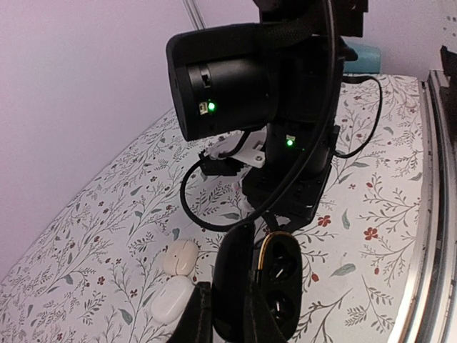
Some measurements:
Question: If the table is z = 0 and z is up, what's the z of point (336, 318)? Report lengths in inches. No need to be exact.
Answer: roughly 0 in

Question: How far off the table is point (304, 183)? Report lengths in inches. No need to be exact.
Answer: roughly 4 in

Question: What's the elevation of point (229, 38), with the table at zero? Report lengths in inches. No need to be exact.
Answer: roughly 9 in

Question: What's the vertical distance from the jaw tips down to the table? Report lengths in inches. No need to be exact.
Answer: roughly 7 in

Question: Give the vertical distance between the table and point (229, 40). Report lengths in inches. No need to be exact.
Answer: roughly 9 in

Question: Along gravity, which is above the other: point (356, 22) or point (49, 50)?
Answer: point (49, 50)

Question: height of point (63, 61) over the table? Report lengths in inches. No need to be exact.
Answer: roughly 12 in

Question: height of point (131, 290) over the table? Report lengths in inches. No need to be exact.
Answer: roughly 0 in

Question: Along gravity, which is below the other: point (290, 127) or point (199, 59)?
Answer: point (290, 127)

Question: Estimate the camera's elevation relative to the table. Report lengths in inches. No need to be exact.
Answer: roughly 10 in

